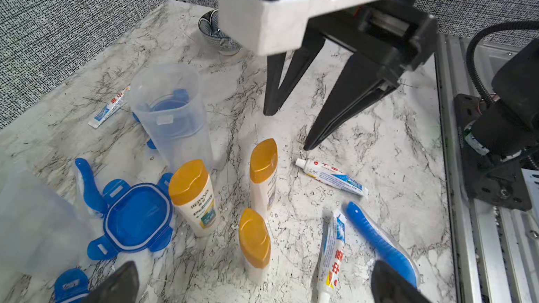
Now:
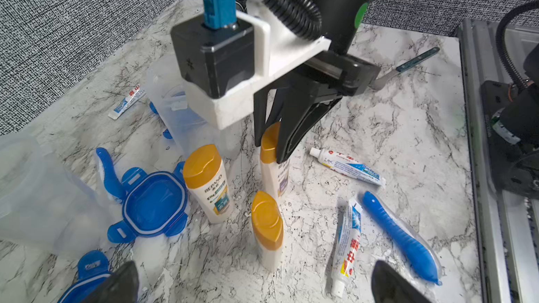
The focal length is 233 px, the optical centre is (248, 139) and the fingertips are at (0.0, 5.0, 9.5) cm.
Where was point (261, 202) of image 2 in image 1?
[248, 220]
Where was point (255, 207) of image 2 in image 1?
[242, 225]
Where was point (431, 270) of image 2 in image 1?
[411, 278]
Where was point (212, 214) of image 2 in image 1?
[198, 227]
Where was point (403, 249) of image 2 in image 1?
[385, 258]
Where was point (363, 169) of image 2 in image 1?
[346, 179]
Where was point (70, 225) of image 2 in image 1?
[45, 242]
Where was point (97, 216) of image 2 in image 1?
[76, 232]
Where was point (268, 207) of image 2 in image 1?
[256, 225]
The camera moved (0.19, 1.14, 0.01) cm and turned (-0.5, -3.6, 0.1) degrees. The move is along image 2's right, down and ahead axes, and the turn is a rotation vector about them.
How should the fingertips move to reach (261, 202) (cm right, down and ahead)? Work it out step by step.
Match in image 1: (248, 220)
Lens distortion: small, but non-square pixels can throw off triangulation
Depth by eye ≈ 18.3 cm
Right of the camera ≈ 0.9 cm
Down from the camera ≈ 4.6 cm
Offset = (right, down, depth) - fingertips = (0.9, 4.6, 18.3) - (0.0, 5.0, 9.5) = (0.9, -0.4, 8.8) cm
Between the fingers? no
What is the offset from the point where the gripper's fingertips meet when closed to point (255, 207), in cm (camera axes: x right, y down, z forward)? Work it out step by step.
Match in image 1: (242, 225)
Lens distortion: small, but non-square pixels can throw off triangulation
Depth by eye ≈ 18.2 cm
Right of the camera ≈ 0.5 cm
Down from the camera ≈ 4.9 cm
Offset = (right, down, depth) - fingertips = (0.5, 4.9, 18.2) - (0.0, 5.0, 9.5) = (0.5, -0.1, 8.7) cm
Between the fingers? no
